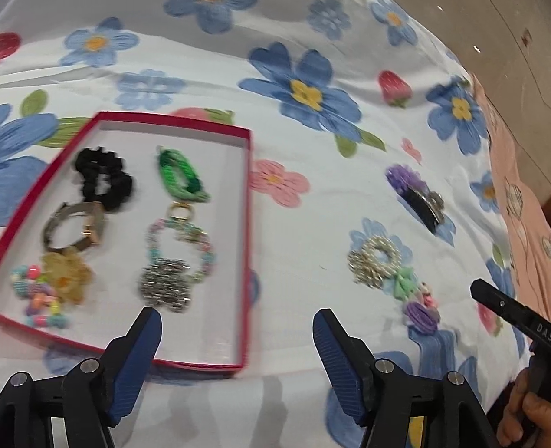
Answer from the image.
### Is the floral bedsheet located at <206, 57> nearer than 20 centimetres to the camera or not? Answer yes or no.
No

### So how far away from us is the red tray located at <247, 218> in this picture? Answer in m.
0.23 metres

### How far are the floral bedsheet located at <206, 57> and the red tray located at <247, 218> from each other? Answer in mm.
383 millimetres

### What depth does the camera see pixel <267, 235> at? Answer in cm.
26 centimetres

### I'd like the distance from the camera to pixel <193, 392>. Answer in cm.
12 centimetres

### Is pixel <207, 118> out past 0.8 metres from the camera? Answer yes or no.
No

